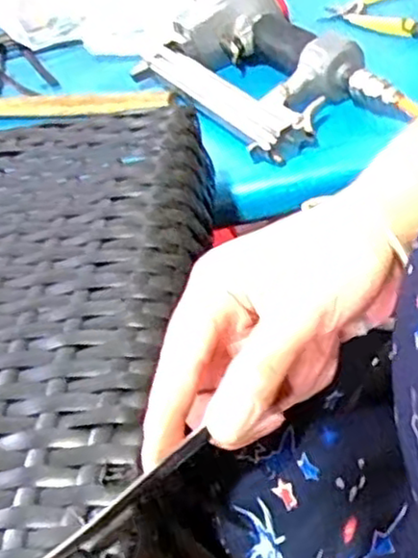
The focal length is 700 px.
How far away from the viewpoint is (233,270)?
0.287 metres

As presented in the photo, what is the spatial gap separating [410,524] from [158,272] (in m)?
0.179

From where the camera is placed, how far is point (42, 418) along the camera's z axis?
305 millimetres

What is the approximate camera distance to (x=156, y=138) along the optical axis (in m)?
0.442

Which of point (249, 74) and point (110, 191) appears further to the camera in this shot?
point (249, 74)

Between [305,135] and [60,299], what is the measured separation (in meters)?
0.286

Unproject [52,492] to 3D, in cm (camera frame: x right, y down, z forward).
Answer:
(-6.1, 8.3, 27.9)

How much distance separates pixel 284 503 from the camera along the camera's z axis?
30.9 cm

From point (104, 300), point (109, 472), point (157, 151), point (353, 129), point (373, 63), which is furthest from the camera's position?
point (373, 63)

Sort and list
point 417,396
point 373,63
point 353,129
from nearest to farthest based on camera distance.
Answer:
point 417,396 → point 353,129 → point 373,63

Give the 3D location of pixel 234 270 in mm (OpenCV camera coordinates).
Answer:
(11, -3, 287)

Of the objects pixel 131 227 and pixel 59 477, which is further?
pixel 131 227

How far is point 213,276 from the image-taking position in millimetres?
288

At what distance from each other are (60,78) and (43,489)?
23.29 inches

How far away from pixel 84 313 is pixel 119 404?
6.1 cm

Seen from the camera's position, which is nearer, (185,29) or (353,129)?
(353,129)

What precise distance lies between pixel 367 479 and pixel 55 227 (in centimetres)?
22.1

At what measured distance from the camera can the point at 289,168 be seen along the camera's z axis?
57.1cm

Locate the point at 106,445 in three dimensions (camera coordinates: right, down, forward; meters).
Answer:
(-0.041, 0.068, 0.288)

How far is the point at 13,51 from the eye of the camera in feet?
2.735

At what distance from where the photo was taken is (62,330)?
13.41 inches

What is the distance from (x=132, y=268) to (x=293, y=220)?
0.098 meters

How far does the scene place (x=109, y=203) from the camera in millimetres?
397
